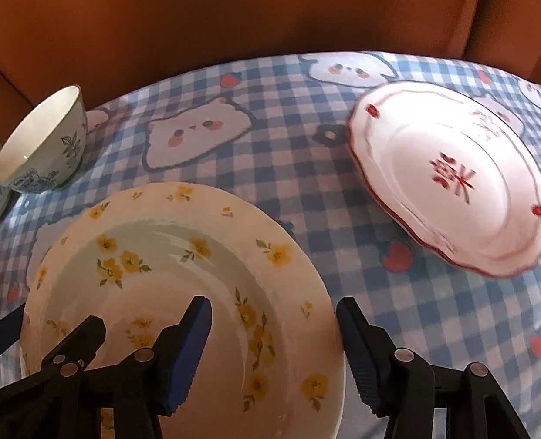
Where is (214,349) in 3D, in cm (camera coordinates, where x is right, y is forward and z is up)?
(-2.8, 12.3, -6.6)

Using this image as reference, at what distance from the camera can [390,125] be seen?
0.18 metres

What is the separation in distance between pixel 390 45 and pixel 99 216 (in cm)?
35.4

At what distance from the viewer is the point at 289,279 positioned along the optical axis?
4.51 inches

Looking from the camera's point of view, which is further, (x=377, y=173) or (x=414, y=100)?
(x=414, y=100)

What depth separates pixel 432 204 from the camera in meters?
0.17

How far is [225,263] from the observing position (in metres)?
0.13

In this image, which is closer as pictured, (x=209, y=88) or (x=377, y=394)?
(x=377, y=394)

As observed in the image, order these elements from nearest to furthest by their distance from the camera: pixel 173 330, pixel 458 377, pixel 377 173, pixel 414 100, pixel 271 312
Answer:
1. pixel 458 377
2. pixel 173 330
3. pixel 271 312
4. pixel 377 173
5. pixel 414 100

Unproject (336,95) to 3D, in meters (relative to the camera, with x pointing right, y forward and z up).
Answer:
(0.063, 0.236, 0.122)

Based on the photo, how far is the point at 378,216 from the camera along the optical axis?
0.551ft

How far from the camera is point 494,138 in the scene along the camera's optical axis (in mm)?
168

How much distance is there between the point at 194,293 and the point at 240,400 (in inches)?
2.46

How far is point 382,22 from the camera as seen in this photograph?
232 millimetres

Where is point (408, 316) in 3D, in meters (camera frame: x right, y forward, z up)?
(0.081, 0.134, -0.055)

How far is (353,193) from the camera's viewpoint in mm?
178

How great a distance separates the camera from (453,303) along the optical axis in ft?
0.44

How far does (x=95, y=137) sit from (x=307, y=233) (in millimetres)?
260

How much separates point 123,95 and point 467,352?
1.379ft

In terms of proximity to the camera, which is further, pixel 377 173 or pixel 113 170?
pixel 113 170

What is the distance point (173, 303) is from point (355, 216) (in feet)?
0.41

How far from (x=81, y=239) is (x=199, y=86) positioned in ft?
0.67

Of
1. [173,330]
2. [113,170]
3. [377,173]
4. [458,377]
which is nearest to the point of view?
[458,377]
